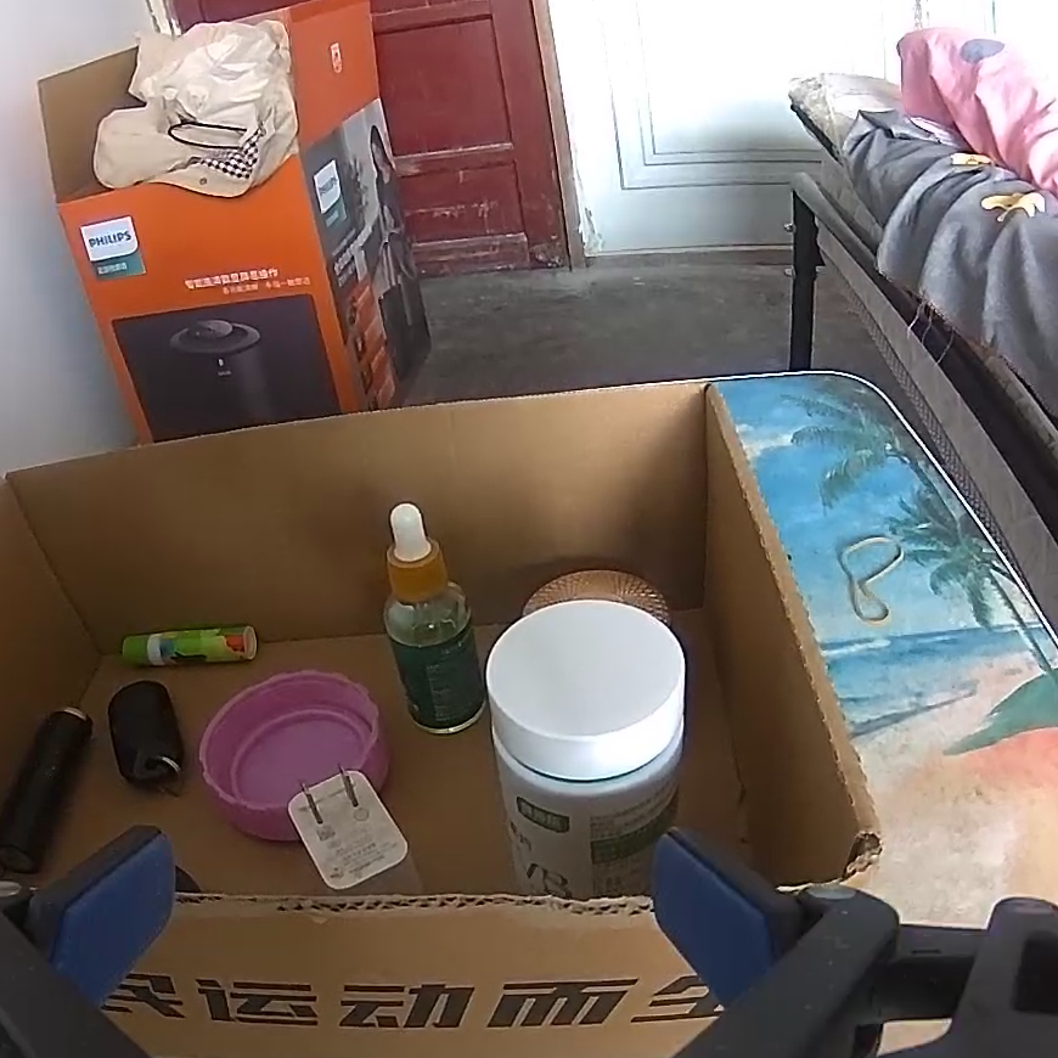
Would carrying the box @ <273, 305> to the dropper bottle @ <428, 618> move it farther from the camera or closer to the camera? closer
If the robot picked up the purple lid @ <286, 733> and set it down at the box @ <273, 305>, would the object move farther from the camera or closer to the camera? farther
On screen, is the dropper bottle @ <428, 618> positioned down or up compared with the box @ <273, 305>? down
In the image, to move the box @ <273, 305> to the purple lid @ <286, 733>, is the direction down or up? down
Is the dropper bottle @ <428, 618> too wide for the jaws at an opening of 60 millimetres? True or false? false
